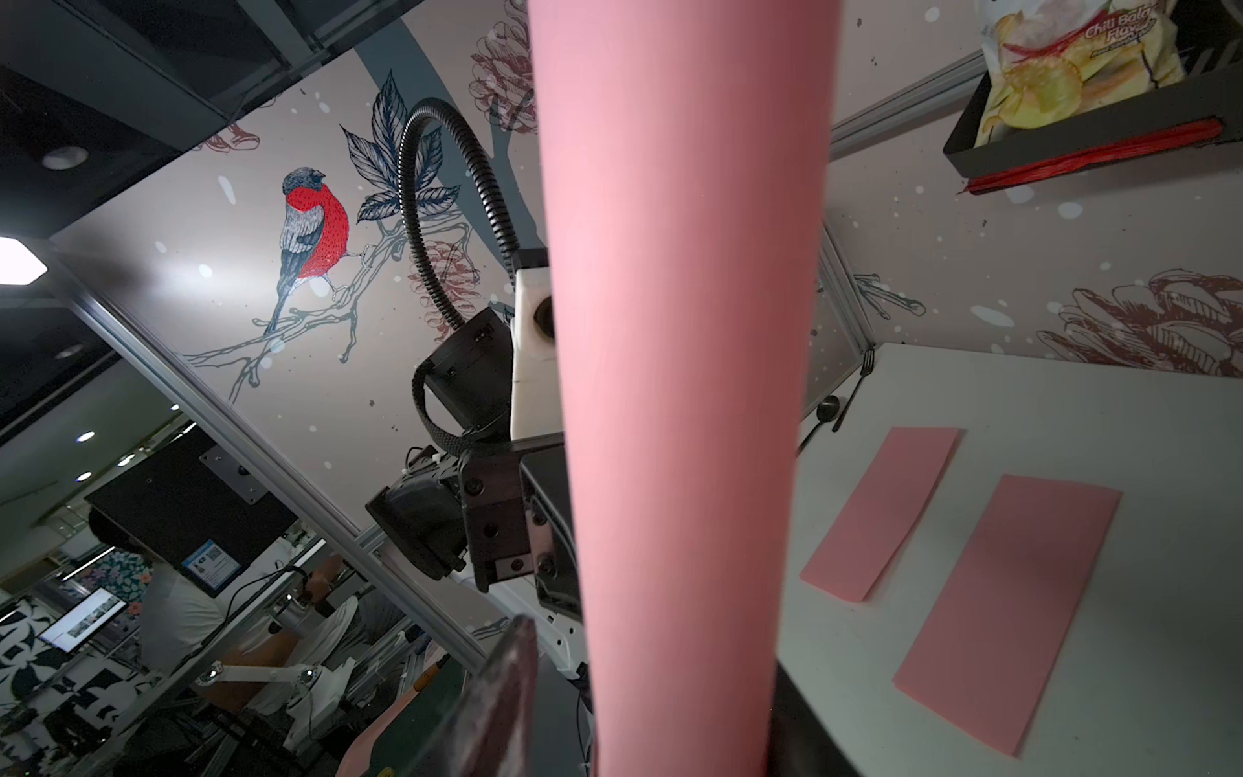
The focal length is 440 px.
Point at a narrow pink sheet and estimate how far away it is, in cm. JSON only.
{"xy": [981, 656], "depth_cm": 43.9}
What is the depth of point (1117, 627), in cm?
39.6
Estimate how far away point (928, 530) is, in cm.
56.9
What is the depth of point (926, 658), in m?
0.466
